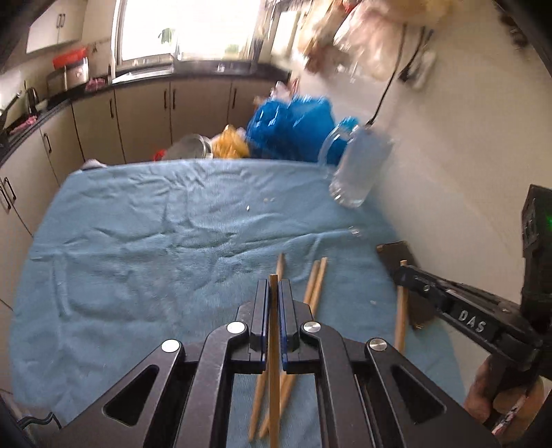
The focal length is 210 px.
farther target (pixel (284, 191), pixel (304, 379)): pixel (284, 191)
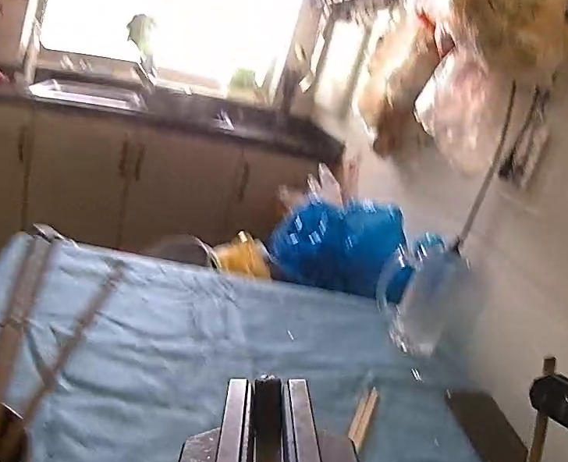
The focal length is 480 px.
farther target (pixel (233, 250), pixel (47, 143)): pixel (47, 143)
